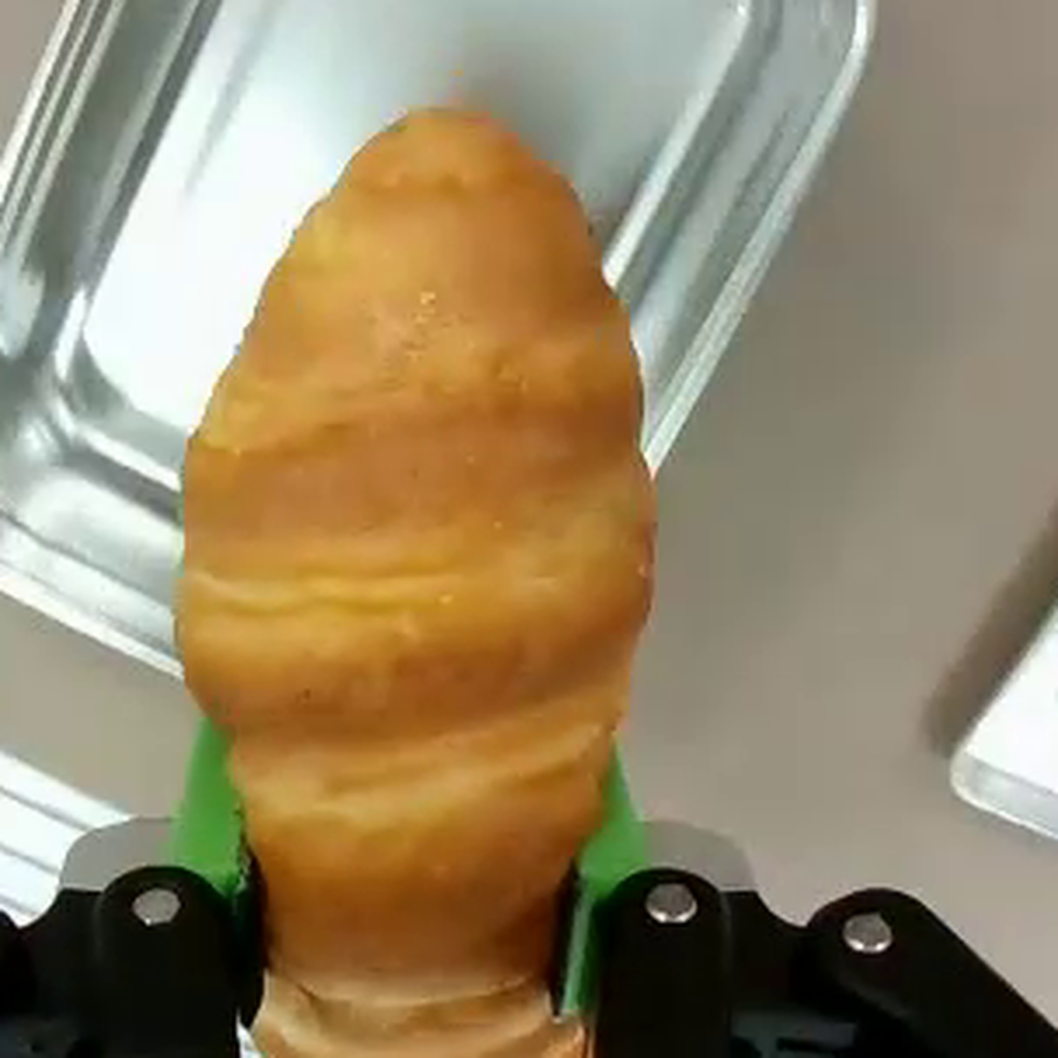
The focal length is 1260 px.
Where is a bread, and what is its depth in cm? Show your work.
Location: (419, 495)
Edges: (177, 623), (632, 648)
Size in the image = sqrt((632 - 177)^2 + (648 - 623)^2) = 456 px
Actual size: about 4.3 cm
Distance = focal length * actual size / size in the image = 1260 * 4.3 / 456 = 11.9 cm
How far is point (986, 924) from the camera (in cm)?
32.6
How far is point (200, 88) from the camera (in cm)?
25.8
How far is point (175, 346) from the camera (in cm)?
27.7
